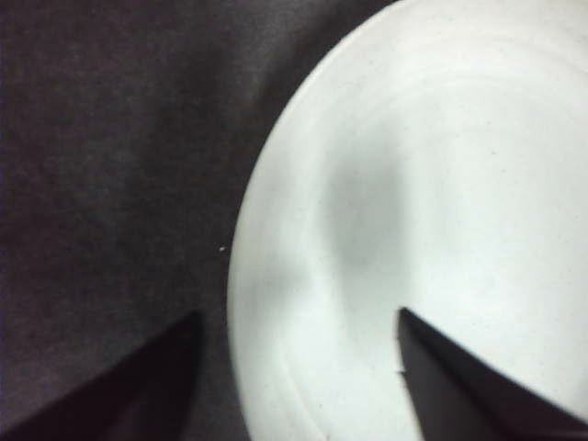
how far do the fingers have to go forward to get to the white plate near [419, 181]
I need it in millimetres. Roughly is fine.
42
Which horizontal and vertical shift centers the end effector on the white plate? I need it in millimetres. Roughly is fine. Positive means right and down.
42, -31
